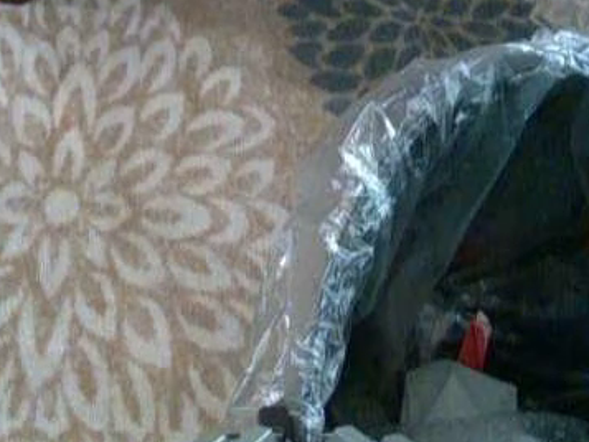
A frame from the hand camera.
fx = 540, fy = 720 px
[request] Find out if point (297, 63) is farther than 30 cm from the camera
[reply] Yes
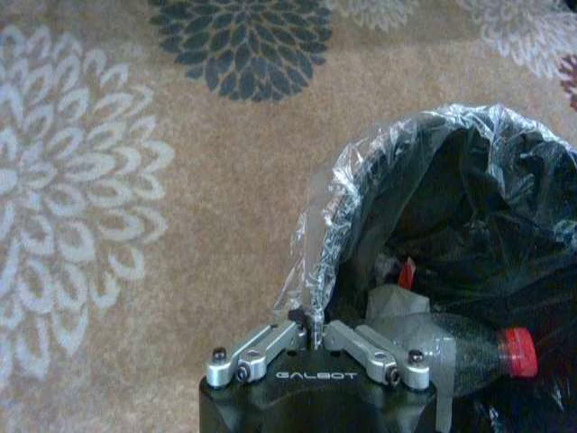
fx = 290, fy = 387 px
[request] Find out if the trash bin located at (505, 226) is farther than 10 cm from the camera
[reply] Yes
